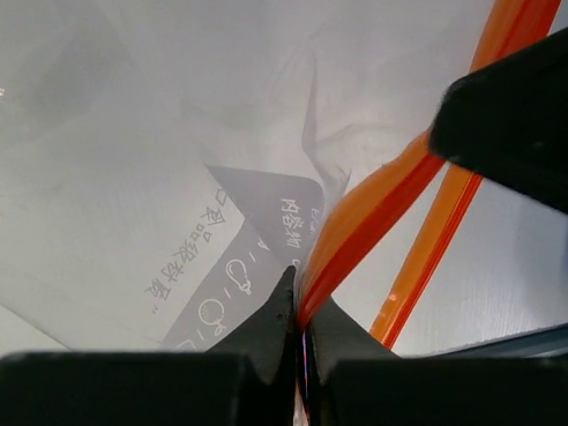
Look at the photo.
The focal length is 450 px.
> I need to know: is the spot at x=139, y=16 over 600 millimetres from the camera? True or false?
false
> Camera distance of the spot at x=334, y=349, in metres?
Its depth is about 0.081 metres.
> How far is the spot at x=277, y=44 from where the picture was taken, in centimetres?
Depth: 26.9 centimetres.
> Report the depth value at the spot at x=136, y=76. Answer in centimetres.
Somewhere near 26.5 centimetres.
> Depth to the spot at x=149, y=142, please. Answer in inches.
Roughly 11.1 inches from the viewpoint.
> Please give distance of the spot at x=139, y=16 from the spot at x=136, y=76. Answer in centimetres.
About 3.2 centimetres.
